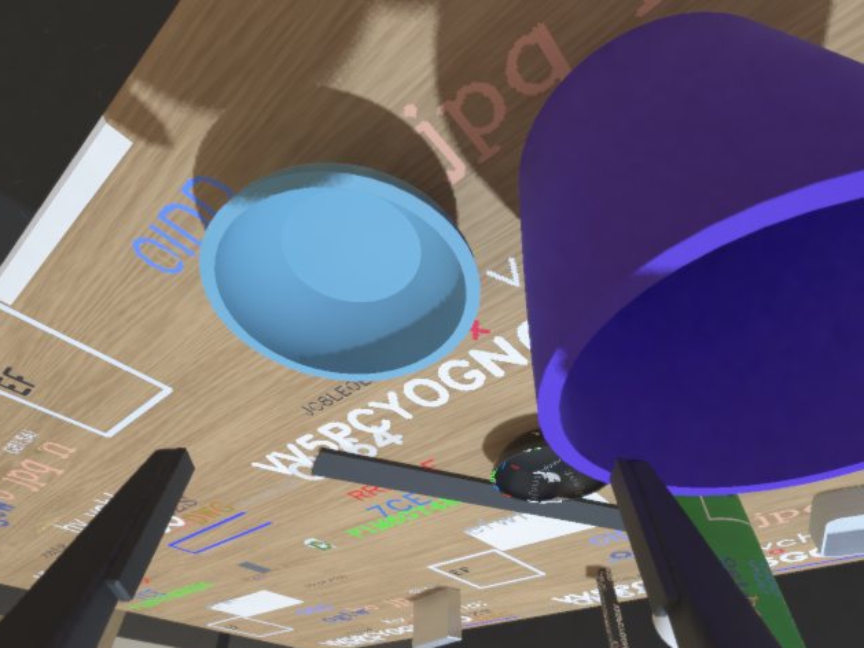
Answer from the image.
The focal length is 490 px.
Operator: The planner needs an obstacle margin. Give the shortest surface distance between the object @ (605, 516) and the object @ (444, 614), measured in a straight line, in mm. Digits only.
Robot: 188
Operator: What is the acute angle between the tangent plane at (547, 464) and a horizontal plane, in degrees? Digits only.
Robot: 0
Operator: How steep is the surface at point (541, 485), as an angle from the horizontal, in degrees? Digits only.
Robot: 57
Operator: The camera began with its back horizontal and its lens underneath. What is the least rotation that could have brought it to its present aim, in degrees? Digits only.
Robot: 46
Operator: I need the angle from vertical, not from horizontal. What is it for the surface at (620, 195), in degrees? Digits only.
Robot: 3
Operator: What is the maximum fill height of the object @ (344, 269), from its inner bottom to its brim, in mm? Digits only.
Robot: 24
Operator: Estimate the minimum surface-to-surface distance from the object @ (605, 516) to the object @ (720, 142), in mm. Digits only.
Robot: 169
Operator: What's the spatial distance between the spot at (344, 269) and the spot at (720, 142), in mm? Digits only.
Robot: 127
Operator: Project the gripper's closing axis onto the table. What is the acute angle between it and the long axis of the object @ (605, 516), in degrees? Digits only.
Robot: 20
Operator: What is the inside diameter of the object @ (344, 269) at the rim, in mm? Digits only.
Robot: 79
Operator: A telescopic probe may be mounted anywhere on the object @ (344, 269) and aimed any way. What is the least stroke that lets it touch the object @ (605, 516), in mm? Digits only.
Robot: 108
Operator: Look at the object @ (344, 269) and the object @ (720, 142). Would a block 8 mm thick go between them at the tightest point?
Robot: Yes.
